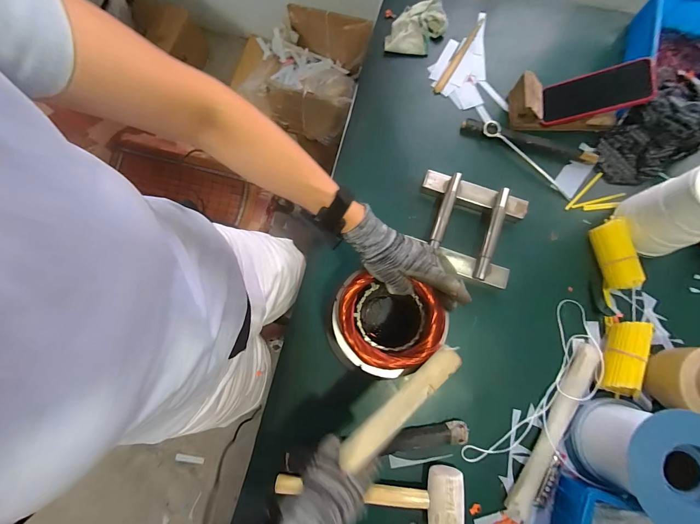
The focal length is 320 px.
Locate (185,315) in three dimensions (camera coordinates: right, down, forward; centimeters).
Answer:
(-16.0, 5.3, 31.0)

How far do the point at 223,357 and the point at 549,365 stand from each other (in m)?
0.54

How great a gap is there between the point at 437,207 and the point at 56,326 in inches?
22.49

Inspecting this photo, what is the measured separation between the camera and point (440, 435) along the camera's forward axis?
1.672 ft

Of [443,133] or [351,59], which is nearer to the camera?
[443,133]

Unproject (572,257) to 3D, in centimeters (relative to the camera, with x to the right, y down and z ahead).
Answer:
(41.3, -0.8, 59.1)

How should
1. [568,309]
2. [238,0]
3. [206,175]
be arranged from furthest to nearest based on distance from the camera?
[238,0] > [206,175] > [568,309]

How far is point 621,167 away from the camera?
61.6 cm

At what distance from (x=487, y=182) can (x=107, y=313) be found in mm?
630

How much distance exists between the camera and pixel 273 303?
60.9cm

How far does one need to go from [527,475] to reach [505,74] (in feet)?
2.65

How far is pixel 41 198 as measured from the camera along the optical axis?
175mm

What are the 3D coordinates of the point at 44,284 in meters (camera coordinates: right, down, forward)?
(-0.168, 0.012, 0.175)

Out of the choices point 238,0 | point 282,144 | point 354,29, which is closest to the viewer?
point 282,144

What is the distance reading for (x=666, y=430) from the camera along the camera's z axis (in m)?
0.43

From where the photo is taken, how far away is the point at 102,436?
21.2cm

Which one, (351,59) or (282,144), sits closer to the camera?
(282,144)

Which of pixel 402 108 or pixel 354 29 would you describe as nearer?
pixel 402 108

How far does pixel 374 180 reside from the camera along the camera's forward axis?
2.136ft

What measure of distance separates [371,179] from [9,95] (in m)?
0.54

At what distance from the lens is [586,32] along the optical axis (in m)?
0.69

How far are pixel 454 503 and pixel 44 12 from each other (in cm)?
66.2

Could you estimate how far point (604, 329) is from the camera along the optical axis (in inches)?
22.12
